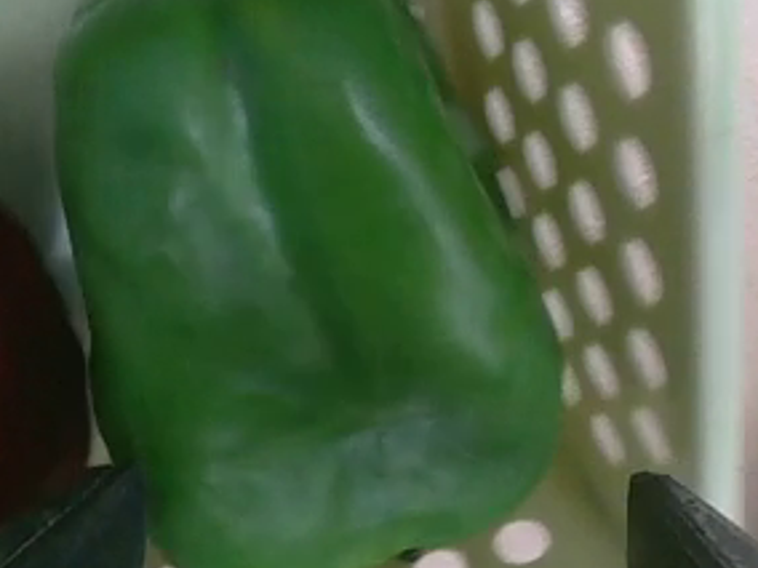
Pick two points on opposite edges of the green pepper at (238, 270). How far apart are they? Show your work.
Real span ≈ 5.3 cm
Endpoints: (91, 328), (484, 176)
Apparent span = √((484 - 91)² + (328 - 176)²) = 421 px
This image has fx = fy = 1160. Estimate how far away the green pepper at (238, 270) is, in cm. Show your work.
Depth = focal length × real span / apparent span = 1160 × 5.3 / 421 = 14.6 cm
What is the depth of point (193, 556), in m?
0.15
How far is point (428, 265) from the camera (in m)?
0.14
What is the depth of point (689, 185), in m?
0.13
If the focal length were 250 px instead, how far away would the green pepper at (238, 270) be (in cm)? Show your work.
Depth = focal length × real span / apparent span = 250 × 5.3 / 421 = 3.1 cm
